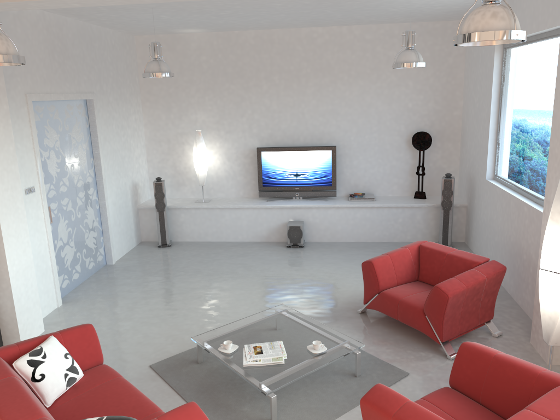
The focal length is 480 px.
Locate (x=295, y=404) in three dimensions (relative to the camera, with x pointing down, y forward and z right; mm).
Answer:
(1580, 3930, 126)

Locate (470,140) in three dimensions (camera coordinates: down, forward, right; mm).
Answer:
(-1090, 7585, 2972)

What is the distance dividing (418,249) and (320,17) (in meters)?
3.65

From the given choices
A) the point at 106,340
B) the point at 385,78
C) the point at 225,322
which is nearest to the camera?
the point at 106,340

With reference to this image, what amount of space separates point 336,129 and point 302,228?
185cm

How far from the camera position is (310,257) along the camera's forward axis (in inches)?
293

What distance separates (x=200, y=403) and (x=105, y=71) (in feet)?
17.3

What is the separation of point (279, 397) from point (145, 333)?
1882 millimetres

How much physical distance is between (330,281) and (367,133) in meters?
3.02

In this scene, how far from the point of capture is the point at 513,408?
10.2 ft

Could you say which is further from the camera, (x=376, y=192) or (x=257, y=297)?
(x=376, y=192)

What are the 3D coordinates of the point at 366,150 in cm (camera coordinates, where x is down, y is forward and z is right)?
(-102, 836, 149)

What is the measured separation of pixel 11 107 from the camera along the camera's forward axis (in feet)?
16.8

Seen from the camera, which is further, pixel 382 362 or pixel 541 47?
pixel 541 47

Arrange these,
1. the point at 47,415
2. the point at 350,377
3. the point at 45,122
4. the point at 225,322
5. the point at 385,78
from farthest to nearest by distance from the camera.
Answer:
the point at 385,78 → the point at 45,122 → the point at 225,322 → the point at 350,377 → the point at 47,415

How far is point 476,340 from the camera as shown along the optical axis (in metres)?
4.85

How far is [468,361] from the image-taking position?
11.2 feet

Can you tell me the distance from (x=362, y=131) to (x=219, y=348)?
5.15 meters

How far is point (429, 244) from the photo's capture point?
5.55m

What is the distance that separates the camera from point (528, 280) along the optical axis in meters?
5.32

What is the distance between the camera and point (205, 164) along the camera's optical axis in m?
8.39

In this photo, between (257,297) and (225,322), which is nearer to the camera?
(225,322)

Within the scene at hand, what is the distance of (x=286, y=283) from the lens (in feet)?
21.3
